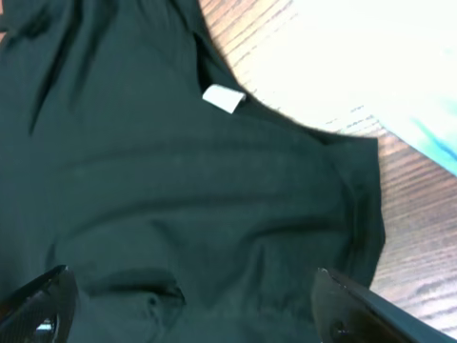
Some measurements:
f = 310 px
### In which lateral direction, left or right, does the dark fabric at 95,174 sit relative to the gripper?
left

### Fingertips: closer than 40 cm to the small white neck label at 220,95? Reply YES or NO.
YES

### Quick check: fingertips to the dark fabric at 95,174, along the approach axis, how far? Measure in cm. Leave out the unit.
22.7

